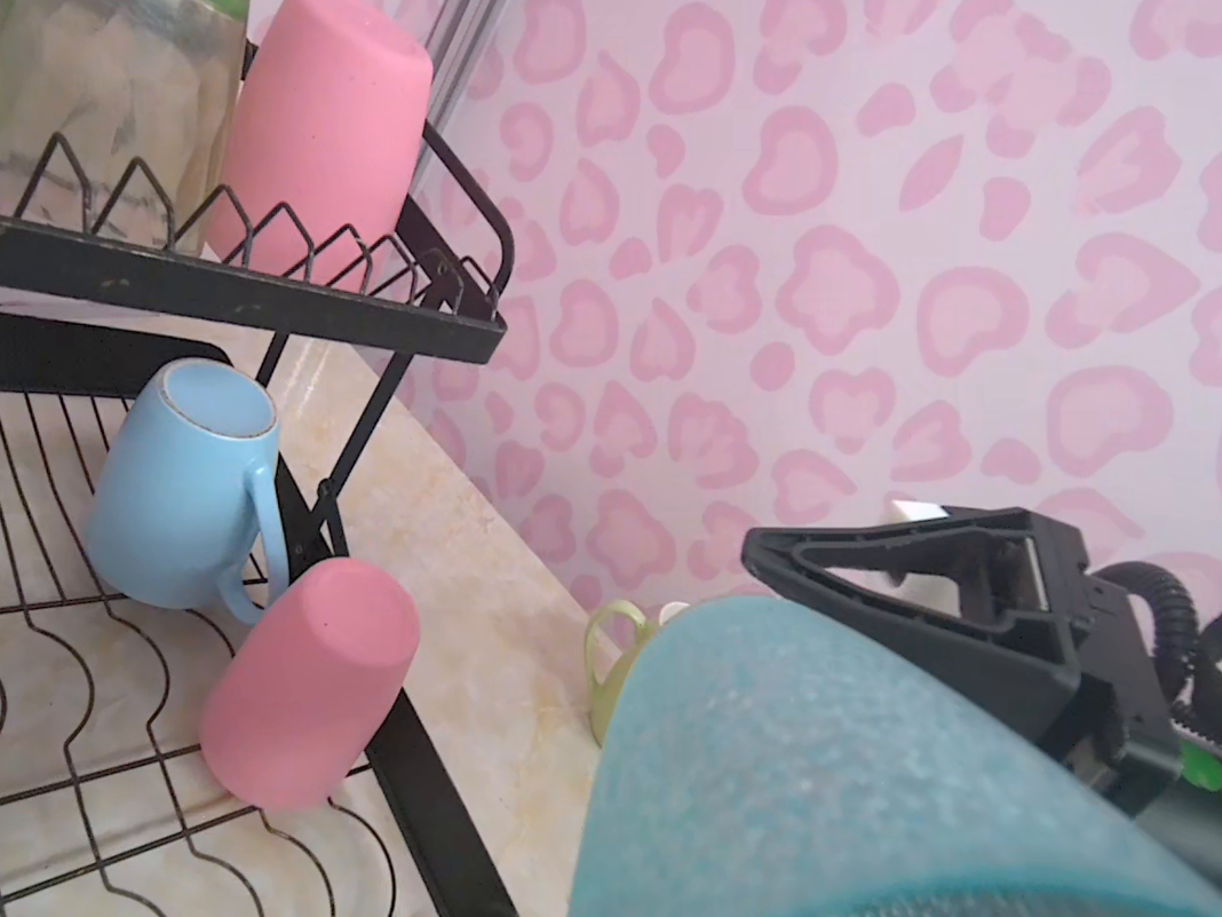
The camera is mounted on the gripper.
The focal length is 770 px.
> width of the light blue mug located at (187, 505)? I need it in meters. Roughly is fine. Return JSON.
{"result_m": 0.08}
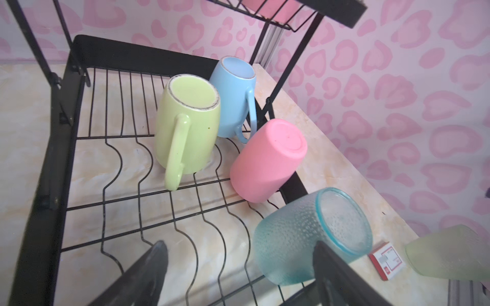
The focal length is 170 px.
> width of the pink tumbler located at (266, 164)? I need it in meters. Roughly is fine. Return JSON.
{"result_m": 0.07}
